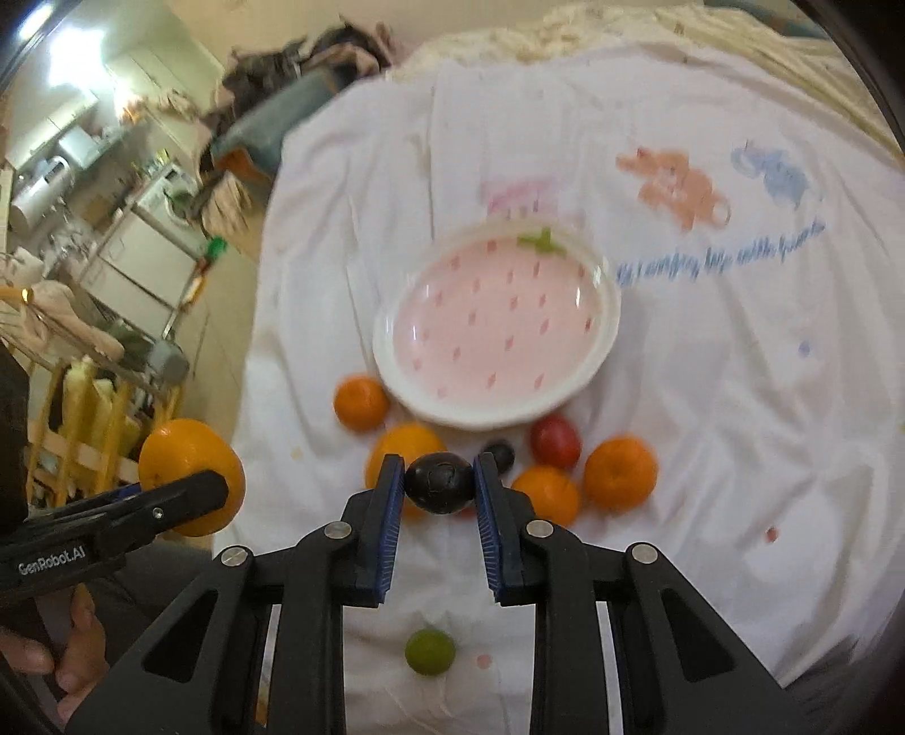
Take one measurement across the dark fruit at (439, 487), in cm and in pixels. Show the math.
Real size ≈ 2.2 cm
Edge pixels: (439, 452), (439, 514)
Apparent size = 514 - 452 = 62 px
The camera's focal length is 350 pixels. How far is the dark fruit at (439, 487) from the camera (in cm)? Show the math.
Depth = focal length · real size / apparent size = 350 · 2.2 / 62 = 12.4 cm
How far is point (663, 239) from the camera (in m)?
0.231
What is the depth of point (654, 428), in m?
0.185
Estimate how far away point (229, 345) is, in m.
1.396
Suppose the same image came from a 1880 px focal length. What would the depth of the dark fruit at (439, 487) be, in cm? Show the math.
Depth = focal length · real size / apparent size = 1880 · 2.2 / 62 = 66.7 cm
